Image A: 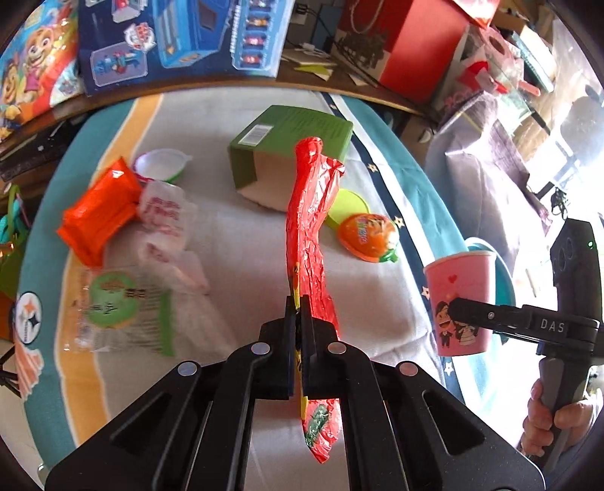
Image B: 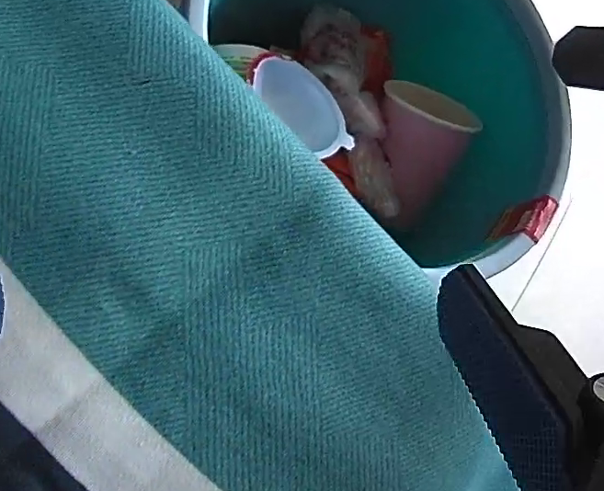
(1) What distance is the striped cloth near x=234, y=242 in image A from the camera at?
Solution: Approx. 20.2 cm.
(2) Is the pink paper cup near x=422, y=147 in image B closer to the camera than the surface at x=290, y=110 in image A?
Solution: No.
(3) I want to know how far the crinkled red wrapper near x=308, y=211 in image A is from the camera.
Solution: Approx. 12.2 cm.
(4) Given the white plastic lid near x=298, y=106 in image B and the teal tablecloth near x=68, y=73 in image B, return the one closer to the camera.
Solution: The teal tablecloth.
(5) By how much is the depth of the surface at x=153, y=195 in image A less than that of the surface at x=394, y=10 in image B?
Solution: 21.5 cm.
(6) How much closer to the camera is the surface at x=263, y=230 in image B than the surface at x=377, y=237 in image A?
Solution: 3.7 cm.
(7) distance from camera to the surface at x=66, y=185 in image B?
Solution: Approx. 14.8 cm.
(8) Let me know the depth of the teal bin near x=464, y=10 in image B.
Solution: Approx. 34.6 cm.
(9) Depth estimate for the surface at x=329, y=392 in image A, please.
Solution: Approx. 6.4 cm.
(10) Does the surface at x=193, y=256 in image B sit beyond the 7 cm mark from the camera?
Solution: Yes.
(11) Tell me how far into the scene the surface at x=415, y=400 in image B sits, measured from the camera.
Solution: Approx. 18.0 cm.
